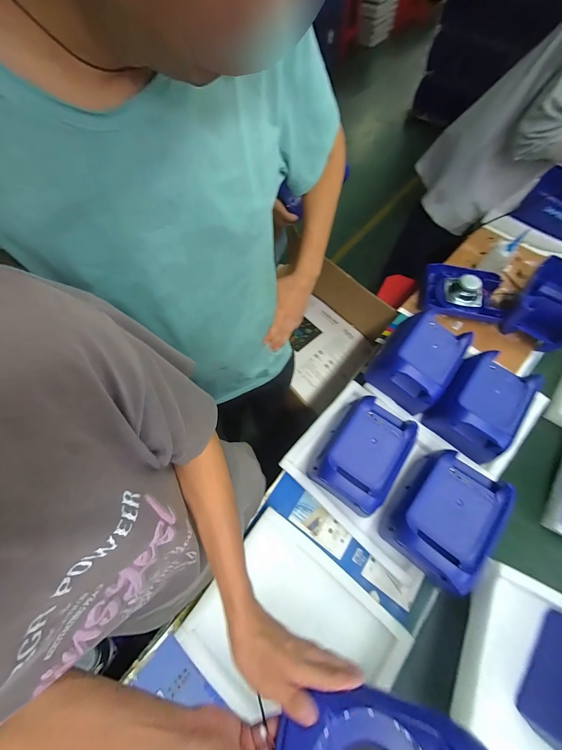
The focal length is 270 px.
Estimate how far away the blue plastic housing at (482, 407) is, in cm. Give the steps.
Edge pixels: (540, 375), (476, 463)
Actual span ~ 25.0 cm
Span in the image = sqrt((540 - 476)**2 + (463 - 375)**2) = 109 px
Distance from the camera = focal length * actual span / span in the image = 270 * 25.0 / 109 = 61.9 cm
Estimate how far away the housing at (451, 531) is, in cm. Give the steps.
Edge pixels: (504, 482), (443, 588)
Actual span ~ 23.6 cm
Span in the image = sqrt((504 - 443)**2 + (588 - 482)**2) = 122 px
Distance from the camera = focal length * actual span / span in the image = 270 * 23.6 / 122 = 52.2 cm
